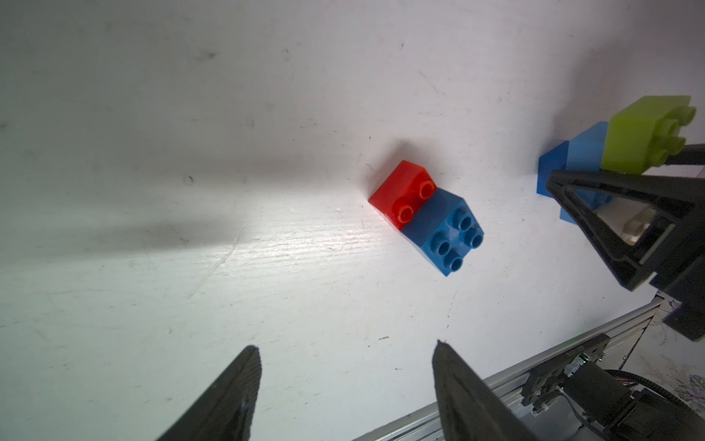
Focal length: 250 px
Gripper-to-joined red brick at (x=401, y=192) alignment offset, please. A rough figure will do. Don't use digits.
right: three centimetres and up: four centimetres
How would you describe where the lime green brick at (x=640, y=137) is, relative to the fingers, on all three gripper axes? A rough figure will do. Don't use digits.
right: sixteen centimetres, up: six centimetres and forward: eight centimetres
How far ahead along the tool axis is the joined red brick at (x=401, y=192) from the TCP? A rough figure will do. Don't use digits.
six centimetres
